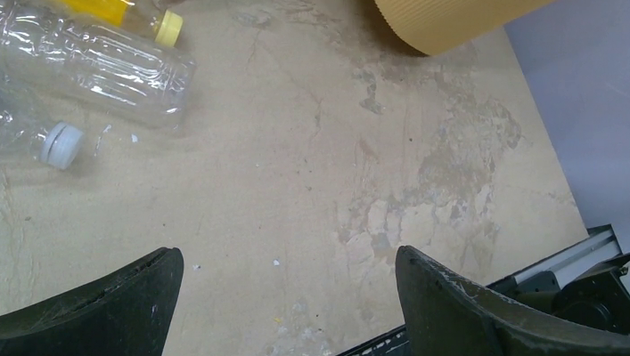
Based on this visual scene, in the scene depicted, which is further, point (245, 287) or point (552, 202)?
point (552, 202)

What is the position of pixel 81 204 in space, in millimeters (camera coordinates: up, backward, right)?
(-20, -289, -180)

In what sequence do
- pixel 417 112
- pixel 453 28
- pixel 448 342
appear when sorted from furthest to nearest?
pixel 417 112, pixel 453 28, pixel 448 342

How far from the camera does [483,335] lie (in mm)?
76

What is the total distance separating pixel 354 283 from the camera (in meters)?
0.382

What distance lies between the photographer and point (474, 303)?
0.289 feet

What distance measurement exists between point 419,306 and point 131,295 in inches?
3.33

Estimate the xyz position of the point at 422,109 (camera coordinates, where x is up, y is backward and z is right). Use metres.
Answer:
(0.090, -0.510, 0.141)

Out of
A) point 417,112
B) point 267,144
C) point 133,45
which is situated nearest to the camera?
point 133,45

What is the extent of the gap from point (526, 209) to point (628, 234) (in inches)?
8.22

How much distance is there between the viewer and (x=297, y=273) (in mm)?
356

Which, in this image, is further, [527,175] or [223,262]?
[527,175]

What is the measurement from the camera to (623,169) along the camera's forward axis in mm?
608

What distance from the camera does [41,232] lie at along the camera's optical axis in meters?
0.271

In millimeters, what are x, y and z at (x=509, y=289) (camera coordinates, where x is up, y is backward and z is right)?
(-140, -478, 244)

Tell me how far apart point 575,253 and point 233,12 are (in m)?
0.575

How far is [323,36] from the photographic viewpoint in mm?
464

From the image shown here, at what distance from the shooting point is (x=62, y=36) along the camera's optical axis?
10.69 inches

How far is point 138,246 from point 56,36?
16.4 cm

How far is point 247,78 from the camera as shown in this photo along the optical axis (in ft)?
1.299

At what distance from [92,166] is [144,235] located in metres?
0.069

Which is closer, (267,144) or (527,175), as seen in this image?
(267,144)

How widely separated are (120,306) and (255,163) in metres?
0.279
